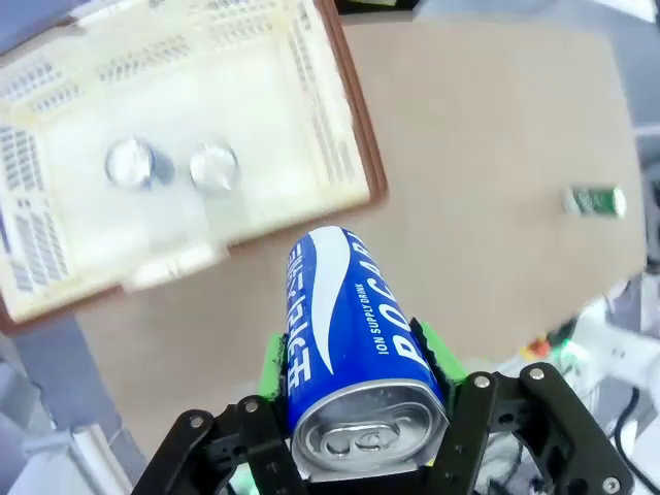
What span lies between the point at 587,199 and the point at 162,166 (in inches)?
27.16

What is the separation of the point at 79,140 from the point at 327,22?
1.192ft

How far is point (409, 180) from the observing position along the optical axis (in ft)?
1.763

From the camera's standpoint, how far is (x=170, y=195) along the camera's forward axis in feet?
1.483

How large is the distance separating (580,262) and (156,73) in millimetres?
828

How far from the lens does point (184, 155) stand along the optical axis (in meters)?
0.449

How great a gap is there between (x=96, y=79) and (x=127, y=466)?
1.680 metres

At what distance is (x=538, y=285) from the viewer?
634 millimetres

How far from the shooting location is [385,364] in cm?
10.7

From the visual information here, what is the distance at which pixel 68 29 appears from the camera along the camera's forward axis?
0.732ft

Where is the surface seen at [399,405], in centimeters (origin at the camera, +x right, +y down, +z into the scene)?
(1.9, 4.3, 10.6)

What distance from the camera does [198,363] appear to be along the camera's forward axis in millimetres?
490

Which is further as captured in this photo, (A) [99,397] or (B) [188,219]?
(A) [99,397]

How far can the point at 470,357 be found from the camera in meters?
0.610

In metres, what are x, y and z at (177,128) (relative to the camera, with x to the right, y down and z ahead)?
(-0.210, -0.179, 0.440)

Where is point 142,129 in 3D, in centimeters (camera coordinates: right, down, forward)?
(-25.7, -17.8, 42.7)

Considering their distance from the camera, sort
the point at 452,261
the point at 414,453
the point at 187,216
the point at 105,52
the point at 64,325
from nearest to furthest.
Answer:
the point at 414,453, the point at 105,52, the point at 187,216, the point at 452,261, the point at 64,325

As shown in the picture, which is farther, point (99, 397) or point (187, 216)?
point (99, 397)

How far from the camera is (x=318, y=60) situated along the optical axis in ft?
1.124

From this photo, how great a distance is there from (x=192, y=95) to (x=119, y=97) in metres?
0.105

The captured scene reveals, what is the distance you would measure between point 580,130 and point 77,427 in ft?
6.766

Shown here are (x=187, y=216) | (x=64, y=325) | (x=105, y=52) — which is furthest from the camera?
(x=64, y=325)

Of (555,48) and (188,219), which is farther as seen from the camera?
(555,48)
